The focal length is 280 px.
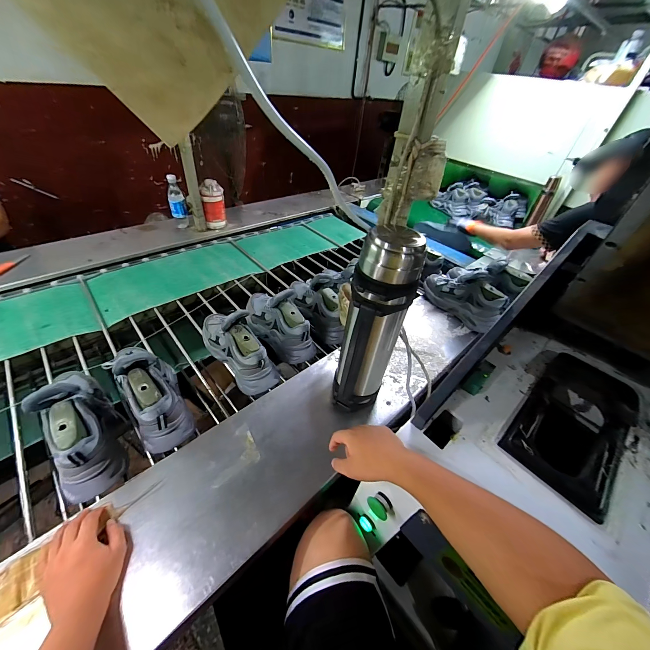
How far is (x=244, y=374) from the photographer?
2.273ft

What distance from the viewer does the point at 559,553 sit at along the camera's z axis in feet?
1.02

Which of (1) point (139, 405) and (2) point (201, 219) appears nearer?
(1) point (139, 405)

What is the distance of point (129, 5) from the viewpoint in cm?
16.1

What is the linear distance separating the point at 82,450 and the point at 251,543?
31.9cm

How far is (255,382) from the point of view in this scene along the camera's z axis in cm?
68.3

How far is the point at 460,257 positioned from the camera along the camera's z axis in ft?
4.17

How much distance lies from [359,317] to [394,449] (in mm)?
209

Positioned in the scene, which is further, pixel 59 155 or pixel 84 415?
pixel 59 155

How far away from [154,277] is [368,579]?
1.07 meters

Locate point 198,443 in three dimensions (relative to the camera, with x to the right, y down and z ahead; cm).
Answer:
(-25.3, 23.8, 56.3)

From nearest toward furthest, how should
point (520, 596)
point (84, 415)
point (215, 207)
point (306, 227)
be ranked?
point (520, 596) → point (84, 415) → point (215, 207) → point (306, 227)

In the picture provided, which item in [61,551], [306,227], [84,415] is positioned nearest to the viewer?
[61,551]

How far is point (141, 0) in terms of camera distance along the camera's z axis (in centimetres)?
16.2

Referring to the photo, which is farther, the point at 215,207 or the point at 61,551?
the point at 215,207

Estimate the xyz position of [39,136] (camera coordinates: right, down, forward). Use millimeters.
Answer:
(-1700, -1125, 1678)

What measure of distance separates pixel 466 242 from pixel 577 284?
95.4cm

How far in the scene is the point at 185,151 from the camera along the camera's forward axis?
1.03 m

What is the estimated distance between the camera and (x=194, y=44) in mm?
189

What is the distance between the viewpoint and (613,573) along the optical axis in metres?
0.36

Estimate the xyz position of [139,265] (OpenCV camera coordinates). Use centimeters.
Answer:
(-69.5, -22.2, 105.1)

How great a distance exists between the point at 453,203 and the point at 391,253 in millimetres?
1587

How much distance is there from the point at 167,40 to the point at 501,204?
6.483 ft
